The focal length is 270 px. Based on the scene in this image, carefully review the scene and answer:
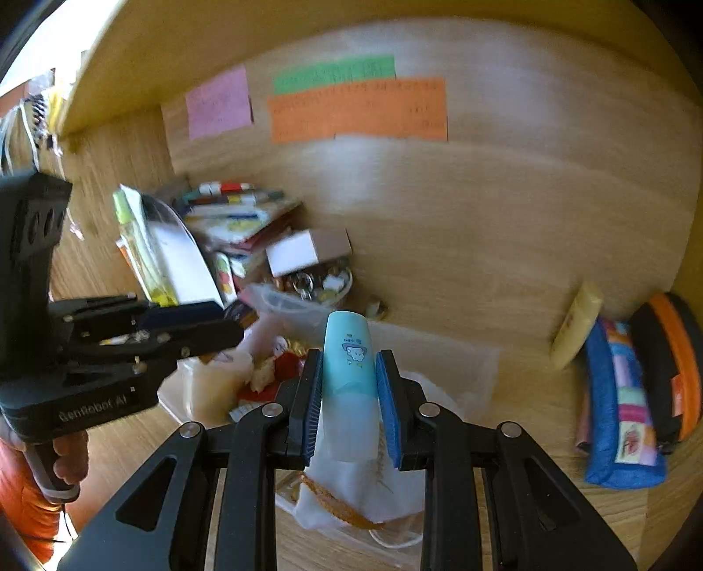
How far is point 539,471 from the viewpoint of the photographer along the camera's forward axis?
4.7 cm

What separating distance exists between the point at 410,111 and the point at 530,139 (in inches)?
4.66

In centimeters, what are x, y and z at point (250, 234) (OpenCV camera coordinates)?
(-9.8, -5.9, 26.1)

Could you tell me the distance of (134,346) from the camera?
9.1cm

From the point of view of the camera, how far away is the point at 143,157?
334 mm

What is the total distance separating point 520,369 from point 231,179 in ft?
1.51

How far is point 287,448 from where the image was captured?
0.07 metres

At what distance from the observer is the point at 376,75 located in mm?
203

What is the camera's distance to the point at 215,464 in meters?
0.06

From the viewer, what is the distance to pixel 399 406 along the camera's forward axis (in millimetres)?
82

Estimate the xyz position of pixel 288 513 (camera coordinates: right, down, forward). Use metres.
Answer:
(-0.047, 0.176, 0.160)

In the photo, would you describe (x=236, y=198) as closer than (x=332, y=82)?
No

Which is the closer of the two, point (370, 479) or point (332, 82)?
point (370, 479)

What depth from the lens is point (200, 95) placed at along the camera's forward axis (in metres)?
0.29

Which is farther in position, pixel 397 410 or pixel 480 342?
pixel 480 342

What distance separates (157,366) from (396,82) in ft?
0.94

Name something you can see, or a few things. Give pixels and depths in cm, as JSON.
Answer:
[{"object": "pale blue tube", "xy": [349, 364], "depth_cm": 11.4}]

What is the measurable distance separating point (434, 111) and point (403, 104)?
3.2 centimetres
